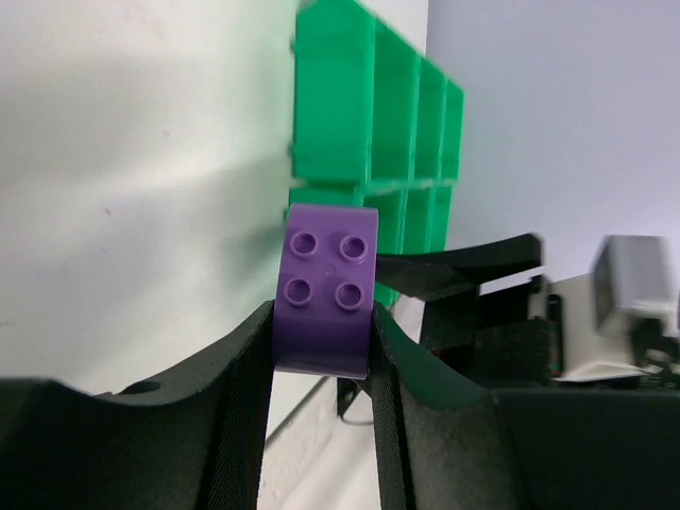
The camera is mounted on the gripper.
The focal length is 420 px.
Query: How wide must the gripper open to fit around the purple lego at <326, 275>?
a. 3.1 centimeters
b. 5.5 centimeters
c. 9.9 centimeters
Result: a
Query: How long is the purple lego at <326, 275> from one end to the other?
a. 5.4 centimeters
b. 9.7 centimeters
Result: a
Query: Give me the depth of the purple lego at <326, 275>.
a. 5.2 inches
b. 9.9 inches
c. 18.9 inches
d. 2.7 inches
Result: a
